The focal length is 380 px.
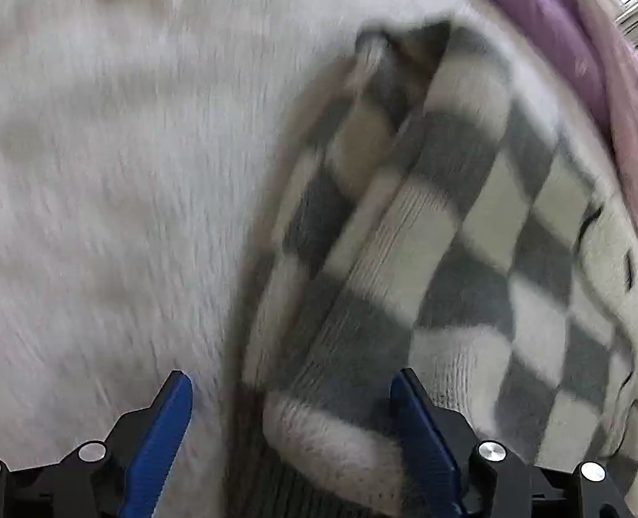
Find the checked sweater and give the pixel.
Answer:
[506,268]

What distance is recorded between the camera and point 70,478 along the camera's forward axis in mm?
53

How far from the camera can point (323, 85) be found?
0.629 feet

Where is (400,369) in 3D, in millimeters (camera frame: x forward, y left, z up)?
(108, -25, -32)

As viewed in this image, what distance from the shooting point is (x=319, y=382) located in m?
0.100

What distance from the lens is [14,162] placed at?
0.107 m

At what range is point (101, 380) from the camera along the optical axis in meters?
0.104

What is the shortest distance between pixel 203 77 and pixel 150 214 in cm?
7.5

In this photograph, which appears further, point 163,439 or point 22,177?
point 22,177

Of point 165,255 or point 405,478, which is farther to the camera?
point 165,255

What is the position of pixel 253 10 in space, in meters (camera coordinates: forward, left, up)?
(0.190, 0.035, 0.151)

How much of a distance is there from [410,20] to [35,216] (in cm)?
31.4

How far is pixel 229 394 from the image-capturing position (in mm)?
122

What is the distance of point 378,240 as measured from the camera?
0.117m

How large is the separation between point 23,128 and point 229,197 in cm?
9.5

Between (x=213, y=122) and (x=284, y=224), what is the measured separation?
2.26 inches

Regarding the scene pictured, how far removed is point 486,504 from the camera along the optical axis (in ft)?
0.187

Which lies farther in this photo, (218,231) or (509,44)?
(509,44)

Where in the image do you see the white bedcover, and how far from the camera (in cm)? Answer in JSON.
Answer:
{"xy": [14, 194], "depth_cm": 10.5}
